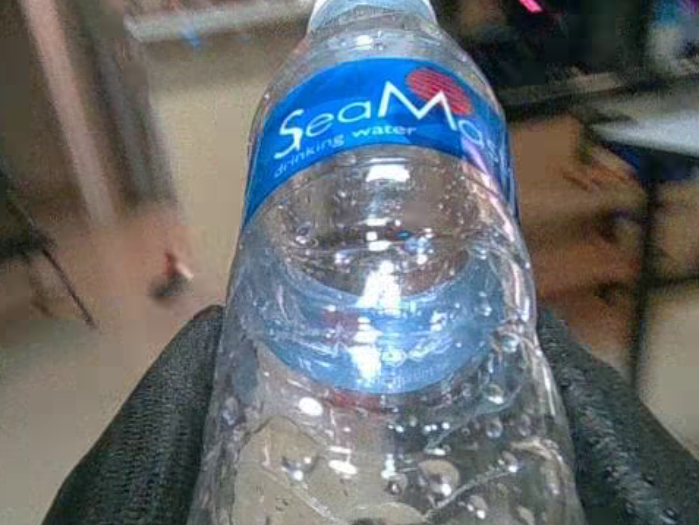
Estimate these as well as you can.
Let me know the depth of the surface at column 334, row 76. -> It's about 10.1 centimetres away.
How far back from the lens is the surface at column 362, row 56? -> 10.3 centimetres.
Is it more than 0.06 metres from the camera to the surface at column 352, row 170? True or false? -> True
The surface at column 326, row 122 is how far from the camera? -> About 9.5 centimetres.
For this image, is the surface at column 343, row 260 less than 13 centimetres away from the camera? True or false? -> True
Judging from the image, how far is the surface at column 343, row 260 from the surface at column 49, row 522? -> About 4.7 centimetres.
